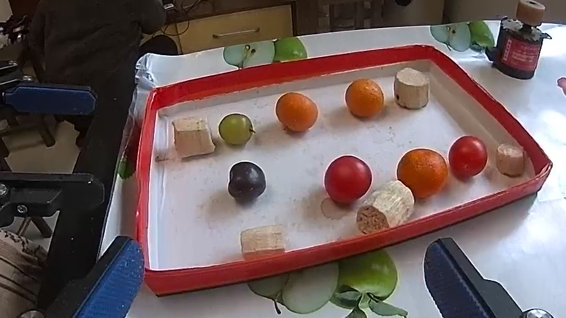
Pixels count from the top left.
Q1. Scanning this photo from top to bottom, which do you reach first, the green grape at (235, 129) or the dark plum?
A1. the green grape

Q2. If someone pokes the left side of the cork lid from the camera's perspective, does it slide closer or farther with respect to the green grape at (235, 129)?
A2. farther

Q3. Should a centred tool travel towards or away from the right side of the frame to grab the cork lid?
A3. towards

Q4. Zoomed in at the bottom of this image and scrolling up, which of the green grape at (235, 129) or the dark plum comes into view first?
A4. the dark plum

